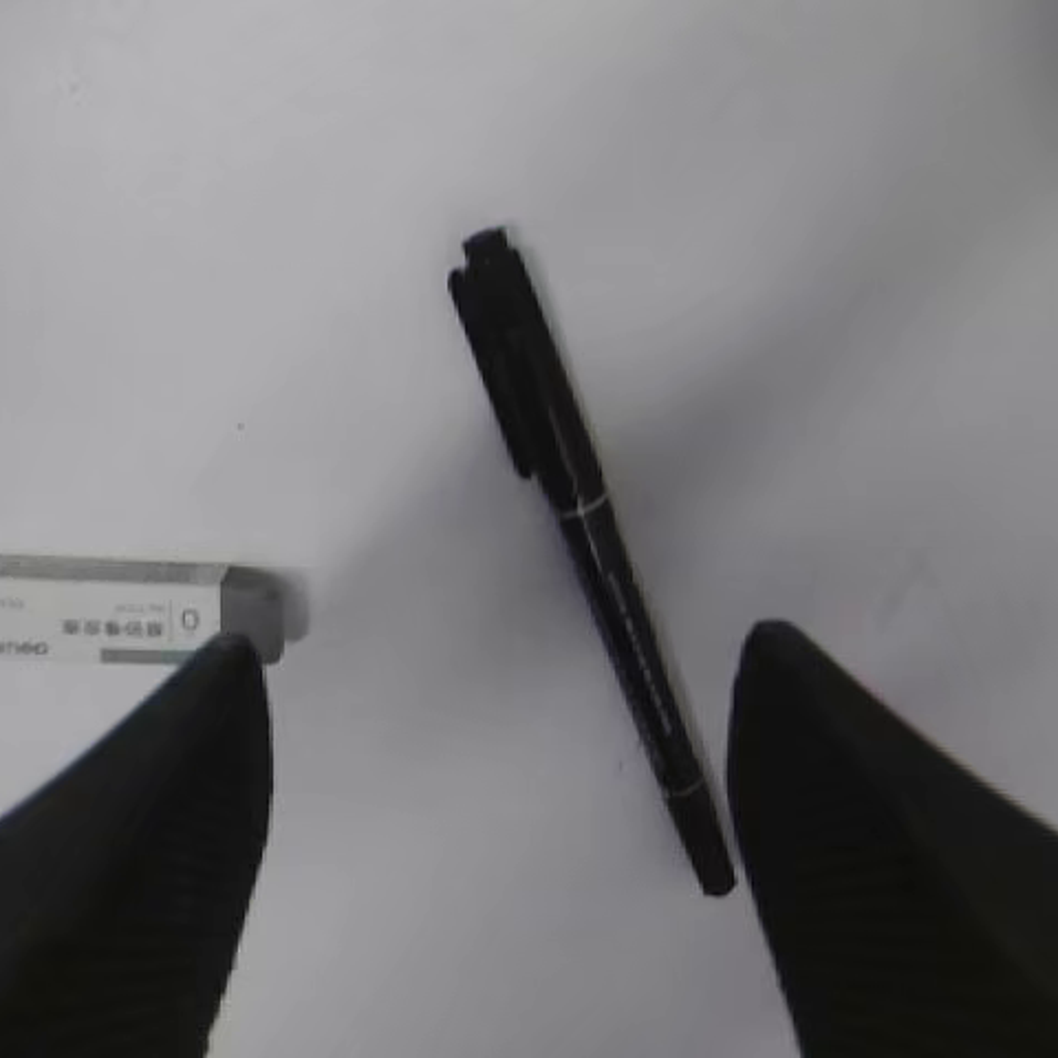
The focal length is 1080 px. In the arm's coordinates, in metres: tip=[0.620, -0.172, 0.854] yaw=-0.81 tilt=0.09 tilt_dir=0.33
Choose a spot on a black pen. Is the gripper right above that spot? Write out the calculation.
Black pen: at (510, 340)
Where the gripper would land: (483, 480)
Offset right in the picture ≈ 0.004 m
Offset up in the picture ≈ 0.028 m
Picture right, in the arm's axes = (cos(yaw), sin(yaw)) = (cos(-0.81), sin(-0.81)) = (0.689, -0.724)
Picture up, in the arm's axes = (-sin(yaw), cos(yaw)) = (0.724, 0.689)
Move = offset right * picture right + offset up * picture up = 0.004 * (0.689, -0.724) + 0.028 * (0.724, 0.689) = (0.023, 0.016) m
New position = tip + move = (0.620, -0.172) + (0.023, 0.016) = (0.643, -0.156) m
Length of the move = sqrt(0.023^2 + 0.016^2) = 0.028 m
Lined up (within 0.02 m)? 0.028 >= 0.02, so no
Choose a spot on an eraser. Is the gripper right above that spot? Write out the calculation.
Eraser: at (104, 611)
Where the gripper would land: (483, 480)
Offset right in the picture ≈ -0.067 m
Offset up in the picture ≈ -0.021 m
Picture right, in the arm's axes = (cos(yaw), sin(yaw)) = (cos(-0.81), sin(-0.81)) = (0.689, -0.724)
Picture up, in the arm's axes = (-sin(yaw), cos(yaw)) = (0.724, 0.689)
Move = offset right * picture right + offset up * picture up = -0.067 * (0.689, -0.724) + (-0.021) * (0.724, 0.689) = (-0.061, 0.034) m
New position = tip + move = (0.620, -0.172) + (-0.061, 0.034) = (0.559, -0.138) m
Length of the move = sqrt((-0.061)^2 + 0.034^2) = 0.070 m
Lined up (within 0.02 m)? 0.070 >= 0.02, so no
